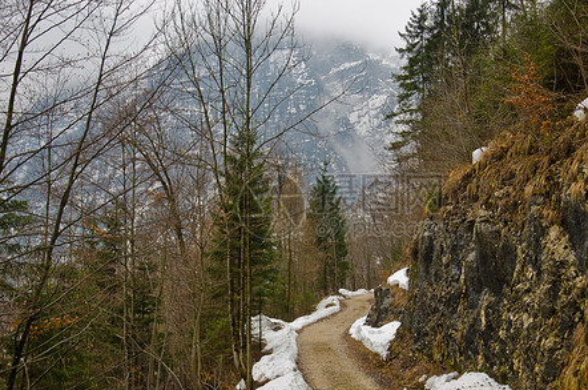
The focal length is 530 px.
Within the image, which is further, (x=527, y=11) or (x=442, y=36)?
(x=442, y=36)

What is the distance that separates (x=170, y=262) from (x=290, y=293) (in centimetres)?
2505

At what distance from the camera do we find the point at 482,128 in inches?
693

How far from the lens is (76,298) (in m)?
7.89

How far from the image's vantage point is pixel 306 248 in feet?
143

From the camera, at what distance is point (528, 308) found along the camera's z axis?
10476 mm

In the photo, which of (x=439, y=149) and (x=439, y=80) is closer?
(x=439, y=149)

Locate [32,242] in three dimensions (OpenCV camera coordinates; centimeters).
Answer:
(-399, 75, 864)

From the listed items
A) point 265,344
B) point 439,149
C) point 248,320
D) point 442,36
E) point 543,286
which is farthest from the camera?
point 442,36

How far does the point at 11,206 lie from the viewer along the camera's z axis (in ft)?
26.3

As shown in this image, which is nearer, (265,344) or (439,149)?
(439,149)

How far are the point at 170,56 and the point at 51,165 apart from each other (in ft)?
7.22

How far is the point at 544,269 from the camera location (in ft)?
33.3

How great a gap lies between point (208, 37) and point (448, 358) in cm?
995

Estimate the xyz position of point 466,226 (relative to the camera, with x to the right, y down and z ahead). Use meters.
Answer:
(4.61, 0.85, 13.85)

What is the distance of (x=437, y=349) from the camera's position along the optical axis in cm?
1450

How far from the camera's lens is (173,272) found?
15149 mm

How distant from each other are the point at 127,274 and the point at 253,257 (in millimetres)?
8424

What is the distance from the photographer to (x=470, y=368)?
1230 centimetres

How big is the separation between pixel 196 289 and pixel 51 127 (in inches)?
312

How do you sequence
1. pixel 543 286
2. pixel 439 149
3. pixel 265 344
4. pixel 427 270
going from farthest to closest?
pixel 265 344 → pixel 439 149 → pixel 427 270 → pixel 543 286

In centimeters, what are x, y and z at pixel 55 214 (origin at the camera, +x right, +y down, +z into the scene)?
(-326, 28, 771)

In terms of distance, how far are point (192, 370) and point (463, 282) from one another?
27.4ft
